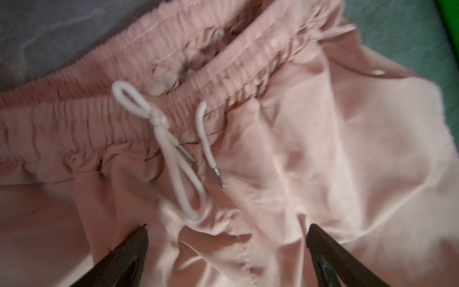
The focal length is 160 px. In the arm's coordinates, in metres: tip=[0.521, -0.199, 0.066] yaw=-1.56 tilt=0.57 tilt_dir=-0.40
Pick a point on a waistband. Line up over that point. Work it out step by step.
Waistband: pixel (174, 99)
Spot straight below the gripper: (217, 218)
Gap right in the image ≈ -0.032 m
Gap up in the image ≈ 0.082 m
Image right, in the arm's axes = (cos(yaw), sin(yaw)) = (cos(-1.56), sin(-1.56)) = (0.011, -1.000)
Image up, in the arm's axes = (-sin(yaw), cos(yaw)) = (1.000, 0.011)
Move = gap right × image right + gap up × image up = -0.032 × (0.011, -1.000) + 0.082 × (1.000, 0.011) = (0.082, 0.033) m
New position = tip + move = (0.521, -0.199) + (0.082, 0.033) = (0.603, -0.166) m
Distance to move = √(0.082² + 0.033²) = 0.088 m
Lined up before moving (within 0.02 m)? 0.088 ≥ 0.02, so no
